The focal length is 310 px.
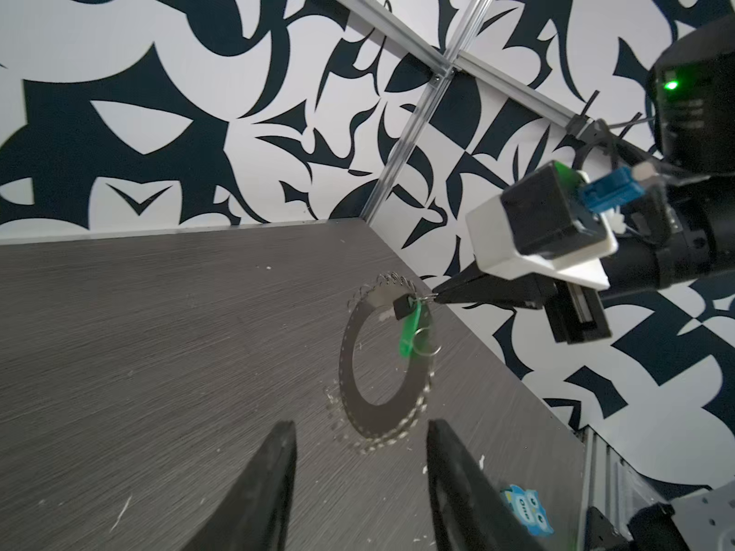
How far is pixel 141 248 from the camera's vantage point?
448 millimetres

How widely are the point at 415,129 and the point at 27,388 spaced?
82.9 centimetres

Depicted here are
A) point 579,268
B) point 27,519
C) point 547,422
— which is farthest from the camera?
point 547,422

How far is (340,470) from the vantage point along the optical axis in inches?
14.71

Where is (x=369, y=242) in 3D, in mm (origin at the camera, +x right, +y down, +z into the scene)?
(6, -86, 827)

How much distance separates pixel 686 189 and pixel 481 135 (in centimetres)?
63.0

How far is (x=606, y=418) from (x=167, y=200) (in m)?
0.953

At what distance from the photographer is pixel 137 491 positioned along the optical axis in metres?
0.272

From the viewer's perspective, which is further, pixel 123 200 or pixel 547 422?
pixel 547 422

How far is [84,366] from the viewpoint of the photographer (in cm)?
31.4

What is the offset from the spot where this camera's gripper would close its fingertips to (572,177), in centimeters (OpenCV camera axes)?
(8.9, -8.6, 3.4)

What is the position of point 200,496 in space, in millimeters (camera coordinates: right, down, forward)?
(-157, 193, 291)

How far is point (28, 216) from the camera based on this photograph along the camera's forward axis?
0.383 m

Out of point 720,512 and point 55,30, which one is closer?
point 55,30

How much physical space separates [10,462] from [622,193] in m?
0.439

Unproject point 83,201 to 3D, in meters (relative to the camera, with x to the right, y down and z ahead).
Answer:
(-0.397, -0.097, 0.413)

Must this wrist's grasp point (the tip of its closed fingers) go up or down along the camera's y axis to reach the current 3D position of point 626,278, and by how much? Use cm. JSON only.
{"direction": "up", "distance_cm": 4.6}

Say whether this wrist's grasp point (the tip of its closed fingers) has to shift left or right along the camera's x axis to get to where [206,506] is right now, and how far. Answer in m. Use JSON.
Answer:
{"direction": "left", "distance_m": 0.146}

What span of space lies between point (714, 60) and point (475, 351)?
0.622 meters

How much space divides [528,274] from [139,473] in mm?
361

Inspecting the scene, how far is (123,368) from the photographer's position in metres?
0.330

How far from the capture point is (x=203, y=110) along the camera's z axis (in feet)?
1.469

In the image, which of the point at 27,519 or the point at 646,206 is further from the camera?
the point at 27,519

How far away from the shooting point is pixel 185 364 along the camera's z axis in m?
0.366

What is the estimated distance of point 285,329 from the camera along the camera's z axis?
0.477m

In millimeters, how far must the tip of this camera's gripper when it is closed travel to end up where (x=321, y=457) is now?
320

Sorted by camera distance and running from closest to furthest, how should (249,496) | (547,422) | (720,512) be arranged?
(249,496) < (720,512) < (547,422)
